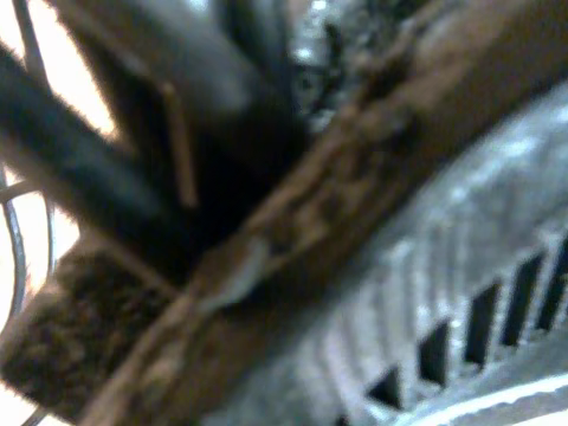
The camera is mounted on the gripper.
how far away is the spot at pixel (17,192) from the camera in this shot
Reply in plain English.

I'd say 0.204 m.

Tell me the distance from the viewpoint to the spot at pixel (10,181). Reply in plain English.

It's roughly 0.203 m from the lens.

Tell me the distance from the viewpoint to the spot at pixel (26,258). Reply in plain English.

Close to 0.202 m.

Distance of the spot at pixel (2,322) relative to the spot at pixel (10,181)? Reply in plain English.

0.075 m

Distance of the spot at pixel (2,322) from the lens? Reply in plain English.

0.190 m, roughly.

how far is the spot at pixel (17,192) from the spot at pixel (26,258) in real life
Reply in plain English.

About 0.037 m, straight-line.

